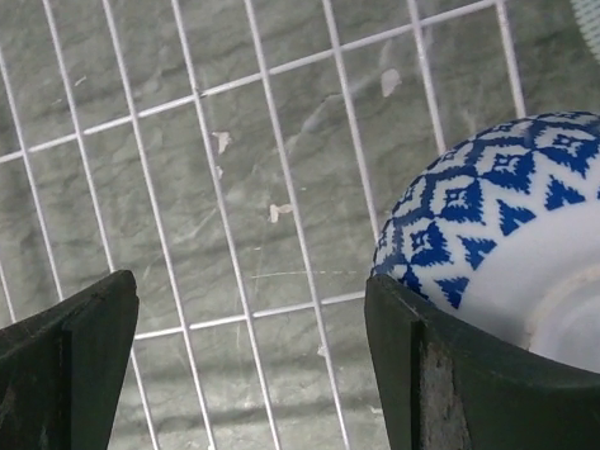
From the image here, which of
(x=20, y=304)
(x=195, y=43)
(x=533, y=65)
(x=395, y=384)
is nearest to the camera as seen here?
(x=395, y=384)

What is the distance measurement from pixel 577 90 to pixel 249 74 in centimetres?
13.4

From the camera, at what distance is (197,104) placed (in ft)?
0.700

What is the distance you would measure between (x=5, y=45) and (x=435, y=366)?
0.259m

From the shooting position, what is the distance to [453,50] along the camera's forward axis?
205 mm

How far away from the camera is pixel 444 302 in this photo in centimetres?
12.7

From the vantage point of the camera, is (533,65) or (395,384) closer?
(395,384)

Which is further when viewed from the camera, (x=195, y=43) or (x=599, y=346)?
(x=195, y=43)

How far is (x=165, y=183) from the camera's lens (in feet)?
0.774

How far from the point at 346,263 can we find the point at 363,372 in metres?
0.051

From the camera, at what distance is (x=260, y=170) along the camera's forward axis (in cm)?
22.6

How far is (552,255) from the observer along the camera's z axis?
0.120 metres

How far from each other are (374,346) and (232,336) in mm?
117

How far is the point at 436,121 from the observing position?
20.8 centimetres

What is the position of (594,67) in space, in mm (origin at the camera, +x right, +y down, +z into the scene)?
(113, -61, 197)

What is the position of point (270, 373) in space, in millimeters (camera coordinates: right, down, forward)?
(-14, 71, 239)

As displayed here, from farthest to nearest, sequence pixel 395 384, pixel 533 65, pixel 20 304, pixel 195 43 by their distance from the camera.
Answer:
1. pixel 20 304
2. pixel 195 43
3. pixel 533 65
4. pixel 395 384

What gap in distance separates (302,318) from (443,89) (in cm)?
11.7

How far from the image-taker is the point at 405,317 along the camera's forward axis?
0.355 ft

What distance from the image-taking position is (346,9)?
21.1 centimetres

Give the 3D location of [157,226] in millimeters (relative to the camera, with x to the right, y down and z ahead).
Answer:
(-68, 1, 236)

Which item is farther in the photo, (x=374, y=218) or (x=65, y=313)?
(x=374, y=218)

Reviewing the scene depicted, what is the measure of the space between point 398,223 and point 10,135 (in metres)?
0.212
